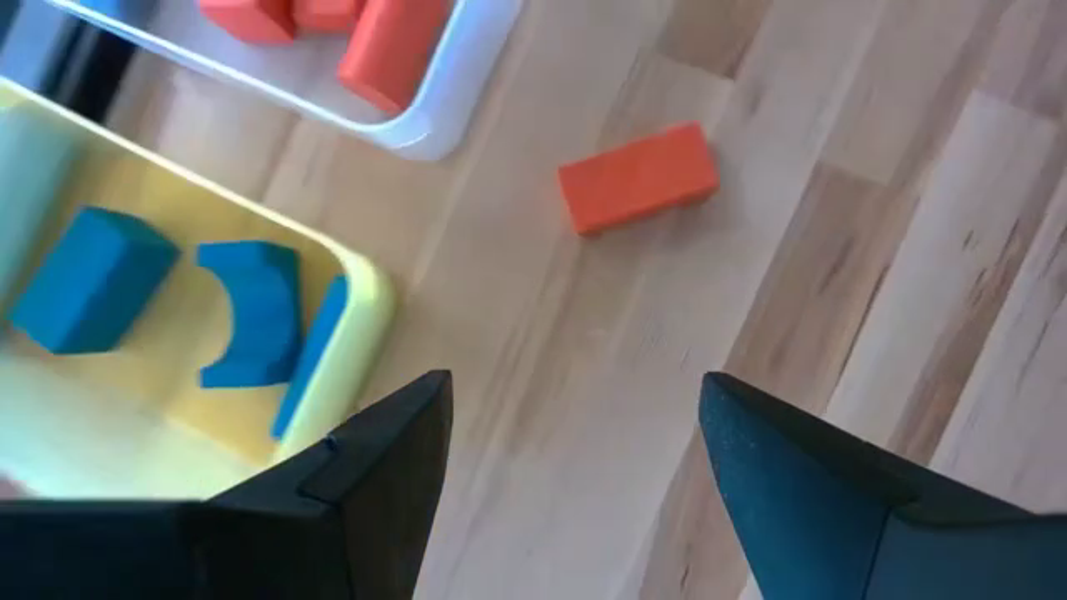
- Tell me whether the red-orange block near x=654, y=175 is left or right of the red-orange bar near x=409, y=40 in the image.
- right
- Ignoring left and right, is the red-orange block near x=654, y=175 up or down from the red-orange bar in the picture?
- down
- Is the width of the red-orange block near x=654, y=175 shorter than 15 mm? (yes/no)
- no
